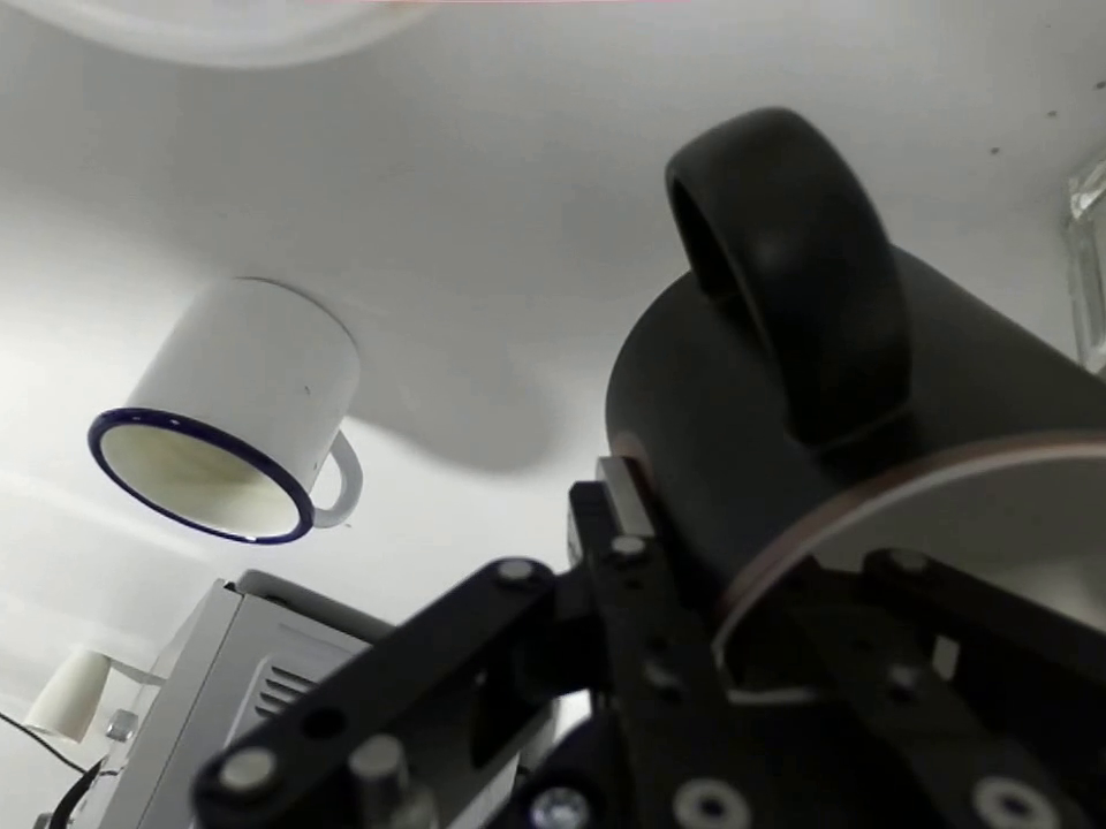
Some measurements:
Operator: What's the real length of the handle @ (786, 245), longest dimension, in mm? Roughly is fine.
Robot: 49 millimeters.
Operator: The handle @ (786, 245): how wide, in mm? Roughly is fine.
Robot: 21 millimeters.
